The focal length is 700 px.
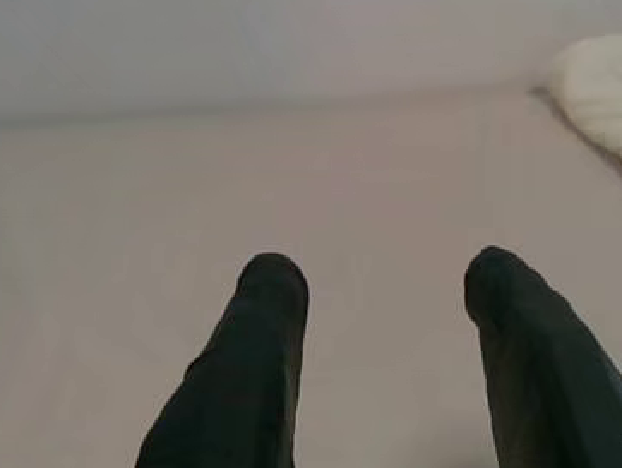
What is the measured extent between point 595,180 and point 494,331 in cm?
77.0

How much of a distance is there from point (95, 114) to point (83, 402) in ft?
1.472

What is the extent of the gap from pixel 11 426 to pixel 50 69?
0.511 metres

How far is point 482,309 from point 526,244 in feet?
2.115

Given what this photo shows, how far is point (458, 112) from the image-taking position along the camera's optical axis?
91.1cm

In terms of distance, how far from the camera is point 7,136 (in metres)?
0.864

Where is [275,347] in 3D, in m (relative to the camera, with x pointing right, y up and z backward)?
(-0.004, -0.013, -0.081)

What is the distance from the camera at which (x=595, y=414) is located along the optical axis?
0.069m

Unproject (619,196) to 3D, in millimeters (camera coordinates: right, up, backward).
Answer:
(347, 42, -771)

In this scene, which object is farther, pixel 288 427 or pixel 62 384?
pixel 62 384

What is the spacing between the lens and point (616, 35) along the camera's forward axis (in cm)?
92.1

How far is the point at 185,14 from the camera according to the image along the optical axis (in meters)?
0.876

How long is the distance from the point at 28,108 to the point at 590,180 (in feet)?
2.322

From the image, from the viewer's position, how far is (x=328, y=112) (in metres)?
0.908

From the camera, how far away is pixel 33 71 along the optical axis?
0.903m

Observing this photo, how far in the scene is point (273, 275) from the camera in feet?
0.323

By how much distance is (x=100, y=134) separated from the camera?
0.866 m

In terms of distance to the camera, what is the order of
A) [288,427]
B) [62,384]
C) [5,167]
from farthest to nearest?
[5,167]
[62,384]
[288,427]

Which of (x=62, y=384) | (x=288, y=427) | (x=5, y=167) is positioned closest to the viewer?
(x=288, y=427)

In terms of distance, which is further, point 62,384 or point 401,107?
point 401,107

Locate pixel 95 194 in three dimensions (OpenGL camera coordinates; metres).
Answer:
(-0.239, 0.045, -0.786)

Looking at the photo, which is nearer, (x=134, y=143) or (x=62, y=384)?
(x=62, y=384)

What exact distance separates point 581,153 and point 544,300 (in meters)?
0.811
